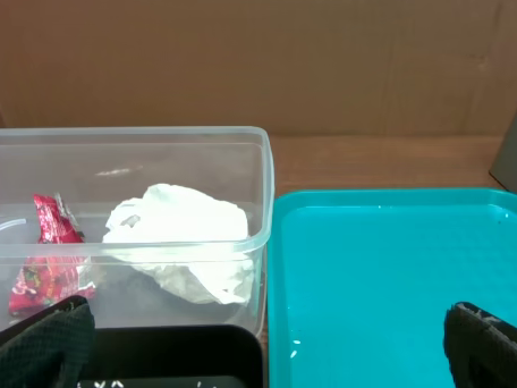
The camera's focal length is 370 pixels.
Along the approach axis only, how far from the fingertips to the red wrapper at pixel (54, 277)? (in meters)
Approx. 0.160 m.
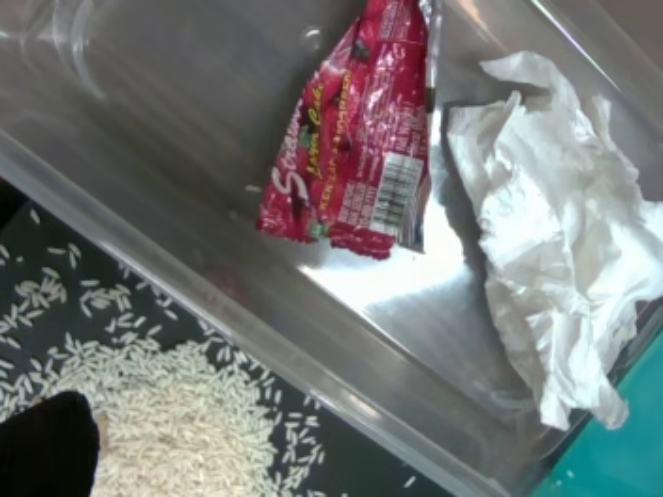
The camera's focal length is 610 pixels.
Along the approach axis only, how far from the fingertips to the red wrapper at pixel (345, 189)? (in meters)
Approx. 0.157 m.
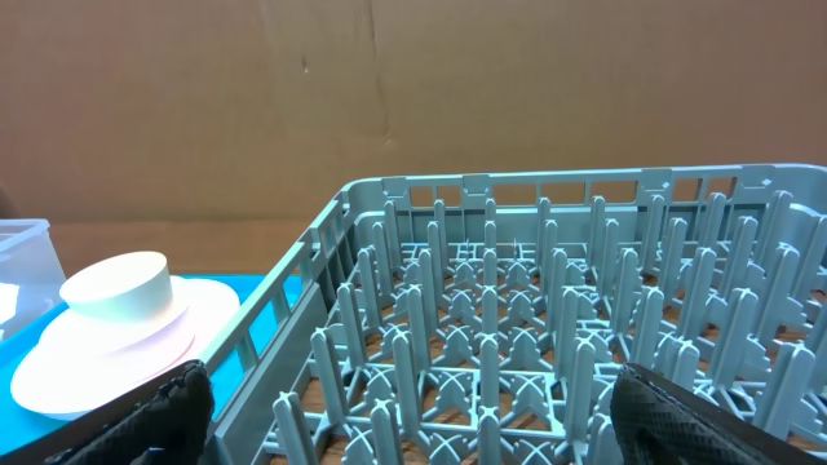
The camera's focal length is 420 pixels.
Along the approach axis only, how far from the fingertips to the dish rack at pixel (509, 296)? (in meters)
Approx. 0.279 m.
